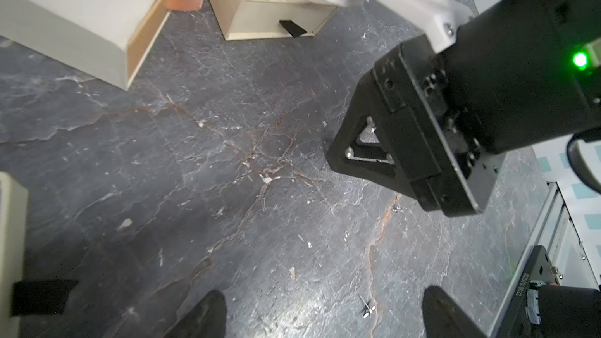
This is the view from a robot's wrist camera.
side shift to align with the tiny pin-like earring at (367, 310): Right 31 mm.
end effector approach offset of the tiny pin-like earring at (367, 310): 53 mm.
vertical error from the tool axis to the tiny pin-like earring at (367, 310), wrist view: Down 81 mm.
